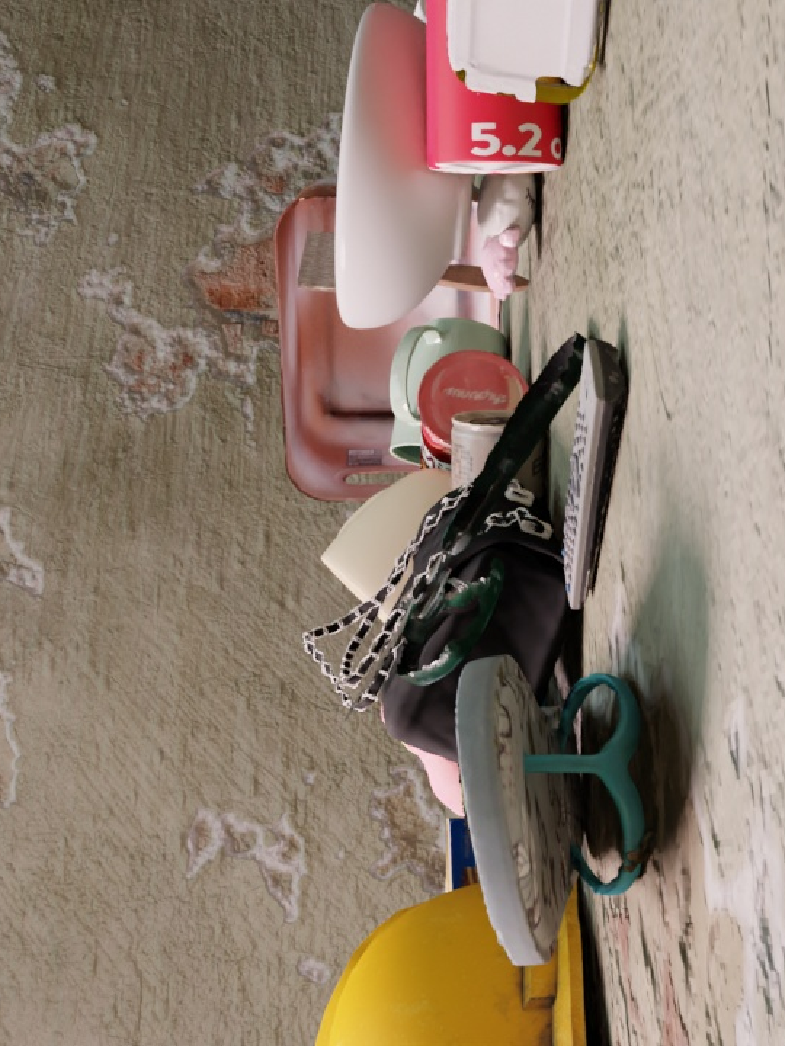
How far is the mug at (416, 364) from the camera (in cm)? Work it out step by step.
Edges: (492, 326), (390, 452)
Physical span parallel to the image plane ≈ 12.0 cm
Span in pixels = √((492 − 390)² + (452 − 326)²) = 162 px
Focal length ≈ 1330 px
Distance from the camera = focal length × physical span / span in pixels = 1330 × 12.0 / 162 = 98.5 cm
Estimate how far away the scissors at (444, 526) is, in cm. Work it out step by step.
Edges: (586, 342), (310, 655)
Physical span parallel to the image plane ≈ 16.5 cm
Span in pixels = √((586 − 310)² + (655 − 342)²) = 417 px
Distance from the camera = focal length × physical span / span in pixels = 1330 × 16.5 / 417 = 52.6 cm
